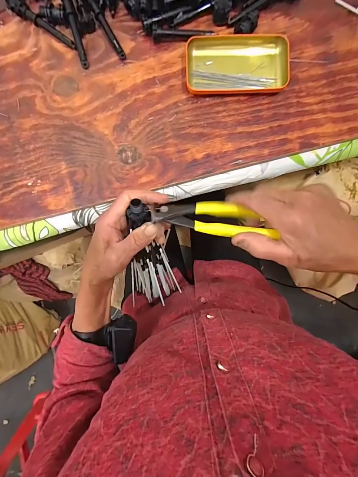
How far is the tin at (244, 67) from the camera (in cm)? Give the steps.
Edges: (186, 64), (289, 64)
Real size ≈ 14.8 cm
Size in the image = 289 - 186 = 103 px
Focal length ≈ 240 px
Depth = focal length * real size / size in the image = 240 * 14.8 / 103 = 34.5 cm
